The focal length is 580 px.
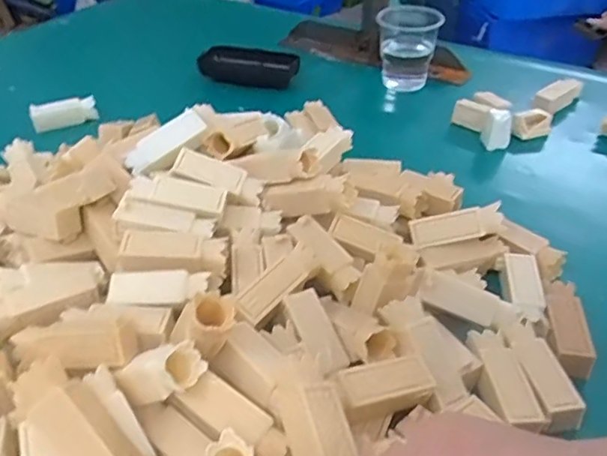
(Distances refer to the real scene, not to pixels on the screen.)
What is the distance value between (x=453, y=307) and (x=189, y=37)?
0.898 m

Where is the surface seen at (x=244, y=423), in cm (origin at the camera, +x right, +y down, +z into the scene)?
(-2.7, 8.9, 26.3)

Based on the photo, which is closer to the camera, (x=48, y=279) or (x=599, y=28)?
(x=48, y=279)

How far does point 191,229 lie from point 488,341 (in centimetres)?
18.6

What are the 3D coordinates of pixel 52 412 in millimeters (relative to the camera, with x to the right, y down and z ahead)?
(-107, 78, 246)

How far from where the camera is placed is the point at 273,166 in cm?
39.1

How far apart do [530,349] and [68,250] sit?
0.284 meters

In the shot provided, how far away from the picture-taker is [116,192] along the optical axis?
0.377 meters

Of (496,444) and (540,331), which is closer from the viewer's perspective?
(496,444)

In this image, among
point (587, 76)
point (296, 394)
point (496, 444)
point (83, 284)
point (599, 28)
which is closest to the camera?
point (496, 444)

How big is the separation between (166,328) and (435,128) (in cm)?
36.0

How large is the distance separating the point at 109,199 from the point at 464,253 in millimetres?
237

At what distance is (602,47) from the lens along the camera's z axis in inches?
79.56

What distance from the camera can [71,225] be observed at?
369 mm

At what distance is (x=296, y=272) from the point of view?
0.335m

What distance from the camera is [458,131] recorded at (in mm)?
556

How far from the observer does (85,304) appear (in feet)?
1.099

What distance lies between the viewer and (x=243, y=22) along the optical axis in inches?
38.98

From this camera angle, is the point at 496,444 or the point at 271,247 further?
the point at 271,247

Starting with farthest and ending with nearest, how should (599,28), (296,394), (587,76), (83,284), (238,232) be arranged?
(599,28) > (587,76) > (238,232) > (83,284) > (296,394)

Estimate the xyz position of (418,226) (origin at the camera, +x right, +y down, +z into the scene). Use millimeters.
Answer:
(77, -1, 385)

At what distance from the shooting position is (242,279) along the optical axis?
1.143ft

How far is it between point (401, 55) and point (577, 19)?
1.580 m
